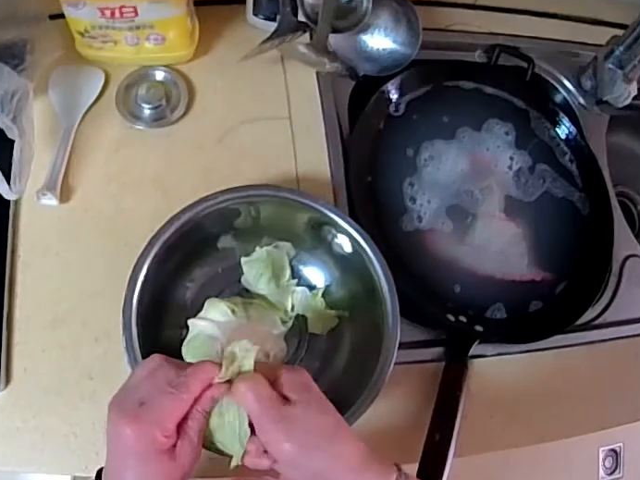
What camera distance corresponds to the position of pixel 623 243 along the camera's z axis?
70.0 cm

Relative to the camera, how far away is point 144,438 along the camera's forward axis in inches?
13.17

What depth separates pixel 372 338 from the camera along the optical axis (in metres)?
0.53

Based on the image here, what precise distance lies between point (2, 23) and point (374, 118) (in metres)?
0.47

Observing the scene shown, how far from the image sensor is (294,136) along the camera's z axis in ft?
2.13

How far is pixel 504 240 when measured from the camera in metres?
0.69

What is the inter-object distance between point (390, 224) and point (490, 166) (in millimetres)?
162

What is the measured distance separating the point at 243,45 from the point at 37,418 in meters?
0.49

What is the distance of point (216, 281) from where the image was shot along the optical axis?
0.58 m

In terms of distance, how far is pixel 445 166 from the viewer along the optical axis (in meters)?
0.70

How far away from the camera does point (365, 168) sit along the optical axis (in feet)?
2.26

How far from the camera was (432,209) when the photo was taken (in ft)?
2.25

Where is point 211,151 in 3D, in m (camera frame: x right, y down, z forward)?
(-0.119, -0.099, 0.627)

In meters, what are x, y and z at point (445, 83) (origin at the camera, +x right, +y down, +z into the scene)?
(0.180, -0.207, 0.751)

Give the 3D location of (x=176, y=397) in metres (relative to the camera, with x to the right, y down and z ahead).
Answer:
(-0.089, 0.102, 0.351)
